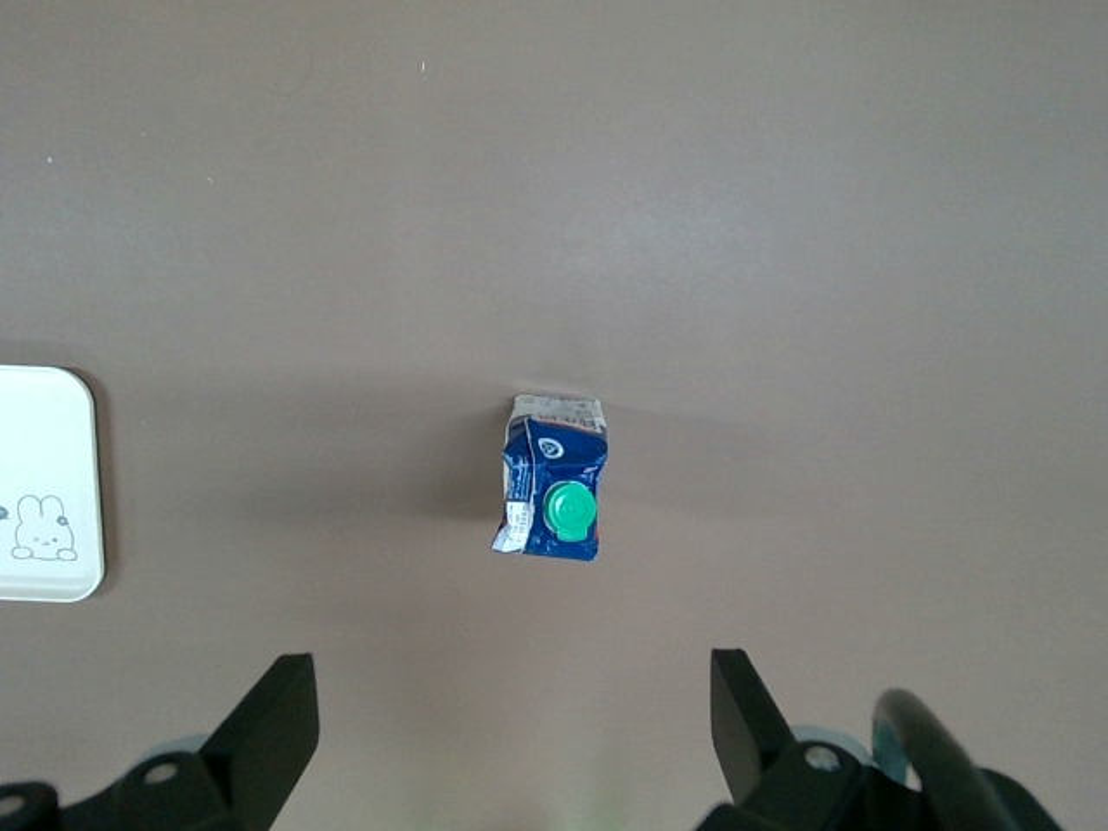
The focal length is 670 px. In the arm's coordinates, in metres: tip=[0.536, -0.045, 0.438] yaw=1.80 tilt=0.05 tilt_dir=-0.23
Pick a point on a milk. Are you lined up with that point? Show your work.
Milk: at (554, 499)
Spot straight below the gripper: (545, 447)
Gap right in the image ~ 0.006 m
Gap up in the image ~ -0.028 m
Image right, in the arm's axes = (cos(yaw), sin(yaw)) = (cos(1.80), sin(1.80)) = (-0.227, 0.974)
Image up, in the arm's axes = (-sin(yaw), cos(yaw)) = (-0.974, -0.227)
Move = gap right * image right + gap up * image up = 0.006 * (-0.227, 0.974) + (-0.028) * (-0.974, -0.227) = (0.026, 0.012) m
Target = tip + move = (0.536, -0.045) + (0.026, 0.012) = (0.562, -0.033) m
Distance to move = sqrt(0.026**2 + 0.012**2) = 0.029 m
Lined up (within 0.02 m)? 0.029 >= 0.02, so no
